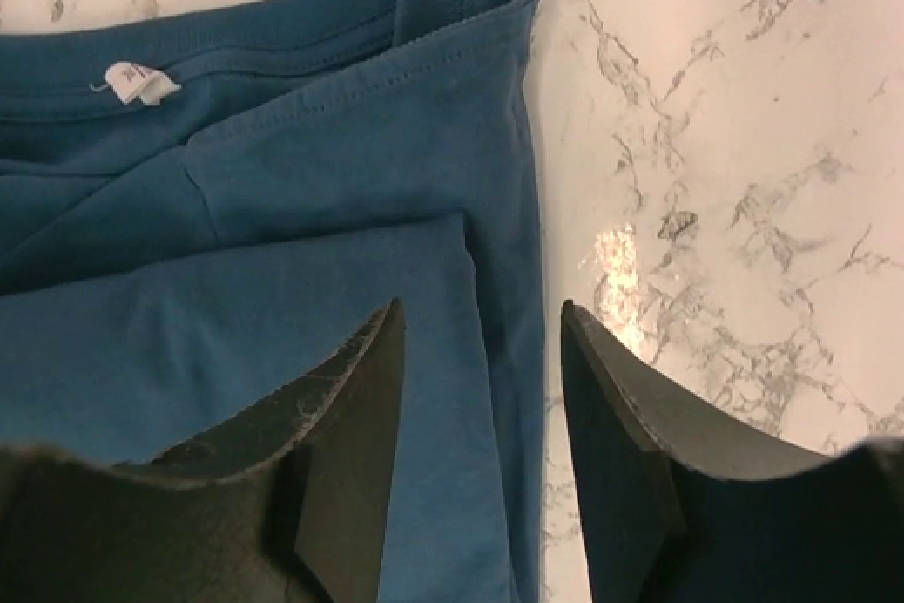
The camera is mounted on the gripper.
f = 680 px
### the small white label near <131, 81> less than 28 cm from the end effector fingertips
yes

